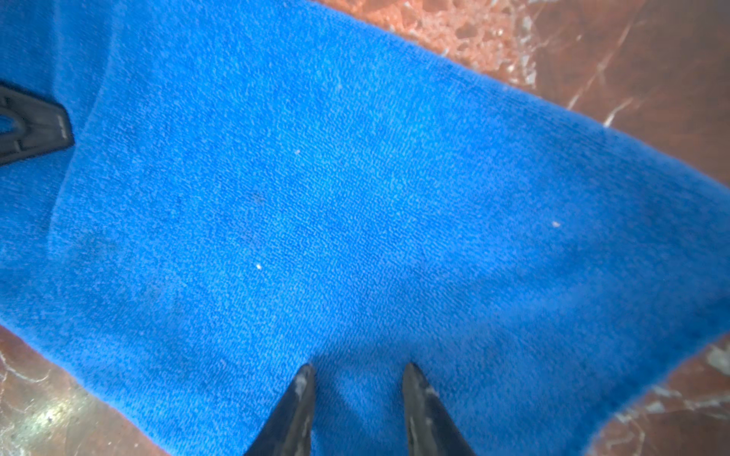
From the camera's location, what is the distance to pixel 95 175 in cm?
11.4

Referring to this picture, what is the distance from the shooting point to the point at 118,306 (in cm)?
11.1

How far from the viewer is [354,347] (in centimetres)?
9.6

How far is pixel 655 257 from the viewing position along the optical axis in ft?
0.266

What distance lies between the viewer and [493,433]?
89 millimetres

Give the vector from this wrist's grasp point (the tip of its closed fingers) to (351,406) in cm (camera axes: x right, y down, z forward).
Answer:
(0.0, 1.1, 0.2)

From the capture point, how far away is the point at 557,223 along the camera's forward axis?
0.087 m

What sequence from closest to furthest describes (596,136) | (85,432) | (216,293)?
(596,136) → (216,293) → (85,432)

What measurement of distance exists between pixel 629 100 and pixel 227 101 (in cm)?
14.6

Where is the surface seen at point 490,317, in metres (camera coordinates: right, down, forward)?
(0.046, 0.029, 0.089)

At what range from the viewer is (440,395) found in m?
0.091

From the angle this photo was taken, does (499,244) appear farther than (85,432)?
No

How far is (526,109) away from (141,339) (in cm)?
17.2

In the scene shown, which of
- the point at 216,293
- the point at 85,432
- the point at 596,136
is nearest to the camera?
the point at 596,136

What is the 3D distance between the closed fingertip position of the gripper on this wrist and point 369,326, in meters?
0.018

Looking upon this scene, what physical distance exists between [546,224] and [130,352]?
0.169m

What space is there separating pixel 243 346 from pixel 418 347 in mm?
68

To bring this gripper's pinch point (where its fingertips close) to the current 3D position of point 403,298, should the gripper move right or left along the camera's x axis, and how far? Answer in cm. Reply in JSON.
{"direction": "right", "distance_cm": 1.8}

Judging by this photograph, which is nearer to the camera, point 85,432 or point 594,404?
point 594,404

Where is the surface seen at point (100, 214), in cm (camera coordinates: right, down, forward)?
(-11.2, -0.6, 11.3)

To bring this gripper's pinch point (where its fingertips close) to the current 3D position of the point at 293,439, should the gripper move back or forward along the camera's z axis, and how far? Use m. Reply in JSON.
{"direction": "back", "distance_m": 0.029}

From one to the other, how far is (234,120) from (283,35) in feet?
0.121

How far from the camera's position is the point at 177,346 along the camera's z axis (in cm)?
10.7

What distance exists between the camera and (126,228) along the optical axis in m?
0.111

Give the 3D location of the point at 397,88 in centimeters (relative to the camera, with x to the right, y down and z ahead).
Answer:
(1.6, -4.9, 9.6)

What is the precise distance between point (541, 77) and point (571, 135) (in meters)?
0.022

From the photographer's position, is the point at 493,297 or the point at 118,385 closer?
the point at 493,297
